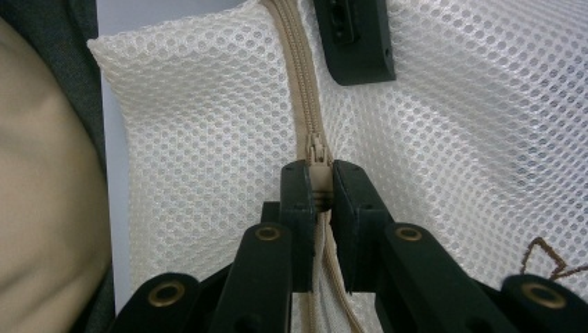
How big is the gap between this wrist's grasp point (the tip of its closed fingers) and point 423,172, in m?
0.047

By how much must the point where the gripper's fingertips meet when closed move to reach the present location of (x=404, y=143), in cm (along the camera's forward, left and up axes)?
(1.4, -3.8, 1.6)

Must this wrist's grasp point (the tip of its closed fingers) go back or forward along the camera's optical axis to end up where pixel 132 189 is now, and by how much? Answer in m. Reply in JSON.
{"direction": "forward", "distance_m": 0.020}

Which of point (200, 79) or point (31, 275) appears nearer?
point (200, 79)

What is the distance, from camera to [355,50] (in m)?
0.117

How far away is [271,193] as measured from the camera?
0.326 ft

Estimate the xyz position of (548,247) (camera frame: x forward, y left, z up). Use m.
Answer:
(0.120, -0.103, -0.033)

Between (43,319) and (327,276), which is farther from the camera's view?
(43,319)

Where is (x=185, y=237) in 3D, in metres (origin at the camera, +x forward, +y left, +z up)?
(0.109, 0.039, -0.026)

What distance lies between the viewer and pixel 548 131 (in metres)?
0.116

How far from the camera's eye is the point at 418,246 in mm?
63

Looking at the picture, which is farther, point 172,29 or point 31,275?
point 31,275

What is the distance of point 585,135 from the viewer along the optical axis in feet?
0.382

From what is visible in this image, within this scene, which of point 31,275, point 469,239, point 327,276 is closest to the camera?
point 327,276

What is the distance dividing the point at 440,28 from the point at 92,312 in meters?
0.230

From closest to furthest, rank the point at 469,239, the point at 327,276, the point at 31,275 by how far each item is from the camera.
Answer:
the point at 327,276 → the point at 469,239 → the point at 31,275

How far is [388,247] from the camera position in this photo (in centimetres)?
6.5

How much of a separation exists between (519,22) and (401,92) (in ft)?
0.155

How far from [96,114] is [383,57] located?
0.187 metres

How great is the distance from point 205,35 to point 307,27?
1.57 inches

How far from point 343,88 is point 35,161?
0.175 metres

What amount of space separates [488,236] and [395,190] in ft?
0.159

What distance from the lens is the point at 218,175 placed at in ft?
0.338

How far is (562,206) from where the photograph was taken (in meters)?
0.121

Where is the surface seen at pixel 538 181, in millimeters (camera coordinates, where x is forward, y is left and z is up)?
(121, -99, -6)

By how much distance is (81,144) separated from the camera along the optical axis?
19.2 cm

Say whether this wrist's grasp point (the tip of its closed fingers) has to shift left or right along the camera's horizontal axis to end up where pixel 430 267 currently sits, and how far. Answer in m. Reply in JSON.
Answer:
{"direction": "right", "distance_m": 0.017}
